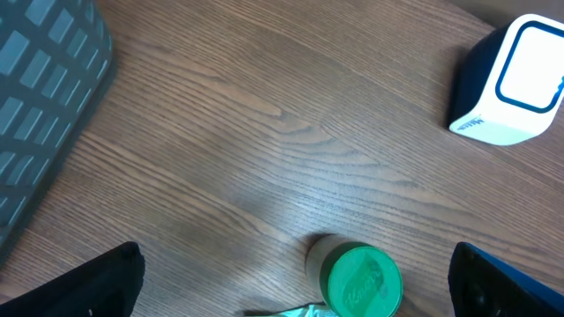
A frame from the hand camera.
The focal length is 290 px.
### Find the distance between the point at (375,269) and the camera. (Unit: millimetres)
238 mm from the camera.

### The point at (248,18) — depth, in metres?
Around 0.348 m.

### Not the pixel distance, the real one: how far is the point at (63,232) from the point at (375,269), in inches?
Best guess: 11.9 in.

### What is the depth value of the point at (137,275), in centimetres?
I'd say 9.1 cm.

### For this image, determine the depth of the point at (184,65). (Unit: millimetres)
Roughly 328 mm.

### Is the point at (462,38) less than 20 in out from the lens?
Yes

